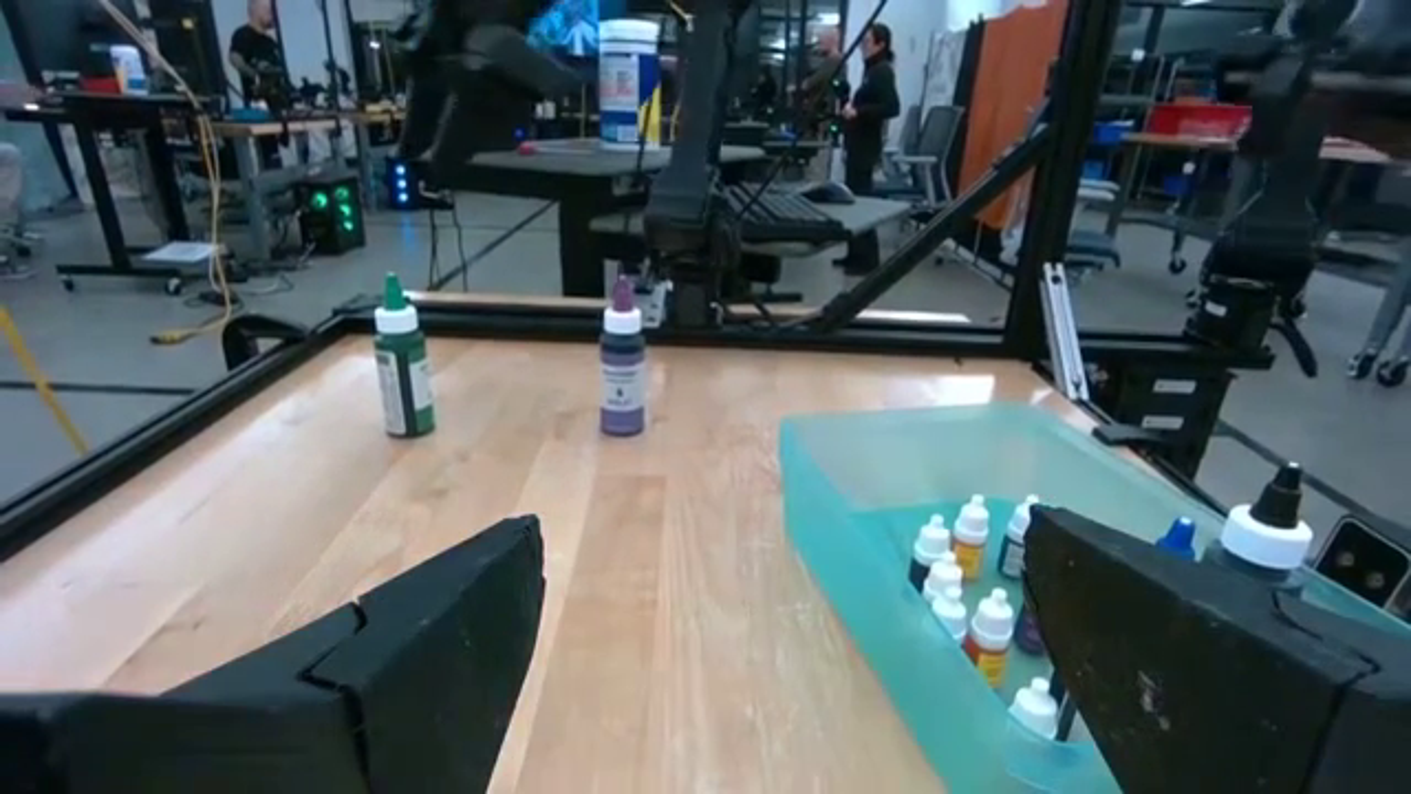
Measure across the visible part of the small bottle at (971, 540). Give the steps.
Real span ~ 4.5 cm
Edge pixels: (971, 499), (971, 578)
Apparent span = 578 - 499 = 79 px
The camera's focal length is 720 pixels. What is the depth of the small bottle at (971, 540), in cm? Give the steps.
Depth = focal length * real span / apparent span = 720 * 4.5 / 79 = 41.0 cm
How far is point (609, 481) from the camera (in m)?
0.487
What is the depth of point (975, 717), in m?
0.250
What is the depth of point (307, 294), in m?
3.232
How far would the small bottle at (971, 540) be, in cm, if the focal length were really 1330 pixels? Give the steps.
Depth = focal length * real span / apparent span = 1330 * 4.5 / 79 = 75.8 cm
